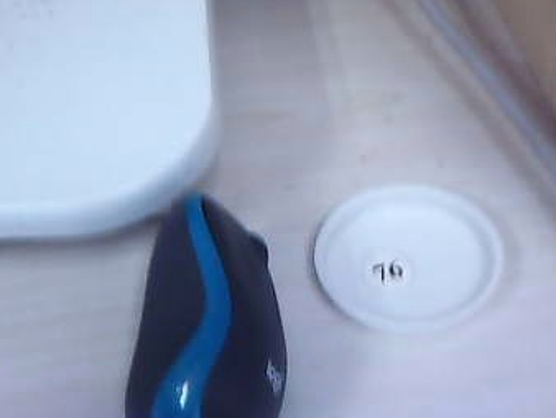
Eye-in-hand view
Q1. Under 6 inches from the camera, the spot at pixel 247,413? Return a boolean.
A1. False

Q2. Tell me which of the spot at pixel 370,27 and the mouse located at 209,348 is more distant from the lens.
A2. The spot at pixel 370,27 sits farther back.

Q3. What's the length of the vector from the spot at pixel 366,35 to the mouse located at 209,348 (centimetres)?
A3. The distance is about 21 centimetres.

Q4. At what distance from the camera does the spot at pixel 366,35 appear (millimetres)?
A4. Approximately 367 millimetres.

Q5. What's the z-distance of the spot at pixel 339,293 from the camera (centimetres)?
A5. Depth: 28 centimetres.

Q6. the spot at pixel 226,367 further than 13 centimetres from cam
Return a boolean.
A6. True

